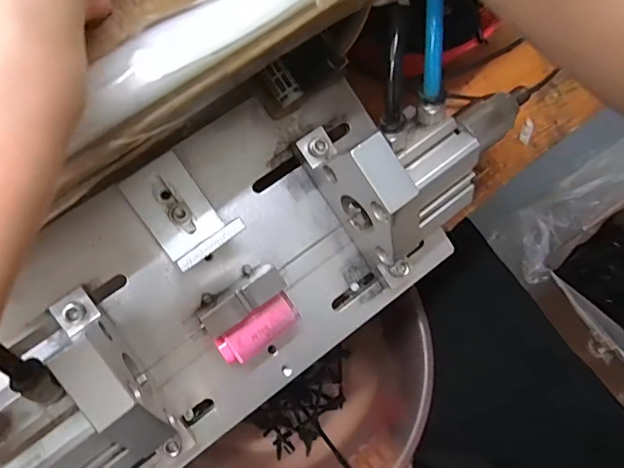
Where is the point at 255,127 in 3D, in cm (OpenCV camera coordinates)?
(-3.6, -6.6, 27.9)

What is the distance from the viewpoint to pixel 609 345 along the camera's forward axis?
616 millimetres

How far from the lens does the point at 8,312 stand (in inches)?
9.32

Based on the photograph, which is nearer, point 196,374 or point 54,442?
point 54,442

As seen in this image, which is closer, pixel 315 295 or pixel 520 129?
pixel 315 295

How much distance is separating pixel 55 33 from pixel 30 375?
5.52 inches

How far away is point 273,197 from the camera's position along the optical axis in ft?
0.927

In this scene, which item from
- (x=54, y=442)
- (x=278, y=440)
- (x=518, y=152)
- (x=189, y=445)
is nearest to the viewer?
(x=54, y=442)

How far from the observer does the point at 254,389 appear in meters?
0.276

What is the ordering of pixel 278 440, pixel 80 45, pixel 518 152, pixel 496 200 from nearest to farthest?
1. pixel 80 45
2. pixel 518 152
3. pixel 278 440
4. pixel 496 200

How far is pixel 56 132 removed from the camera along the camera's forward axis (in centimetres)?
11.6

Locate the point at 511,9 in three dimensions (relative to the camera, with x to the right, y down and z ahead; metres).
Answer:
(0.086, -0.098, 0.211)

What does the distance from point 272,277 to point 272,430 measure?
37.0 cm

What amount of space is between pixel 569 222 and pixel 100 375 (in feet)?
2.121

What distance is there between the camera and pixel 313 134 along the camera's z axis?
0.921 feet

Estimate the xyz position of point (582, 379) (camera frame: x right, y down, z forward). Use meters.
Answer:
(0.241, 0.131, 0.456)

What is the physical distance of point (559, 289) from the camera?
0.639 m

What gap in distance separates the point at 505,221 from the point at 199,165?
1.984 feet

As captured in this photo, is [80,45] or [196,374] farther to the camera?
[196,374]

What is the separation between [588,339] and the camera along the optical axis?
24.66 inches

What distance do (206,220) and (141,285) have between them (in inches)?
2.11

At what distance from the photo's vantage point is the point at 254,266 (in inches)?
10.93
